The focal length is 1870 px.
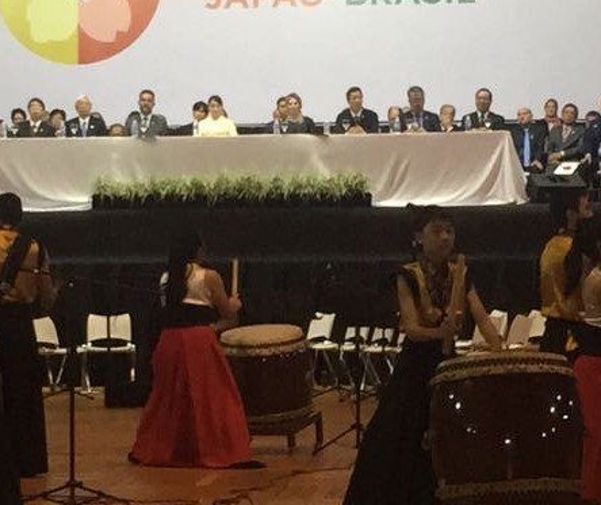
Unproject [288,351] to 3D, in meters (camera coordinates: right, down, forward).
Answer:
(-0.07, 0.61, 11.53)

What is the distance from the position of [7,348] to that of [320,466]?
2079mm

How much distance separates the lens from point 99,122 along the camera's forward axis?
63.1 feet

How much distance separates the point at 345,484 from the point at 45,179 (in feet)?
26.0

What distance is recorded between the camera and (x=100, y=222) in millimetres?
17010

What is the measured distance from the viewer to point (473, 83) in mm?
19849

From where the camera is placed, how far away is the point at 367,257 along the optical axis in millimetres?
16865

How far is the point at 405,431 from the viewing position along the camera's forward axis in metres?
7.63

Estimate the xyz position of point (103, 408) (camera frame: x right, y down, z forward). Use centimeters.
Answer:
(-164, 130, 1551)

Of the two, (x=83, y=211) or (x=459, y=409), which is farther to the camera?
(x=83, y=211)

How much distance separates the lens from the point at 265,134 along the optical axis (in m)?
17.5

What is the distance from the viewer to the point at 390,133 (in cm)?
1759

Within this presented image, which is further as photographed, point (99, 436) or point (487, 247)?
point (487, 247)

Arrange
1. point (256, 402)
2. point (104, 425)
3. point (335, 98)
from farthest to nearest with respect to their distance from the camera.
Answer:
1. point (335, 98)
2. point (104, 425)
3. point (256, 402)

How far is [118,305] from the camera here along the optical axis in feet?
56.7

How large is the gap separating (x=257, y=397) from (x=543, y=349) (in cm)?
352

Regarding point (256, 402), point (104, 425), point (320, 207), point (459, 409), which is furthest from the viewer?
point (320, 207)

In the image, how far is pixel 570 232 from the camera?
8.86 metres

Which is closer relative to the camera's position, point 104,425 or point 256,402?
point 256,402

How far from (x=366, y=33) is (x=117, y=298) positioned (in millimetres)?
4586

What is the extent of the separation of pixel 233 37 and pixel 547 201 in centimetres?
464

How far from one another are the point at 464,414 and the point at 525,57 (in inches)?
512

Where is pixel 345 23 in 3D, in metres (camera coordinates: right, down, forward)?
(0.48, -2.44, 20.07)
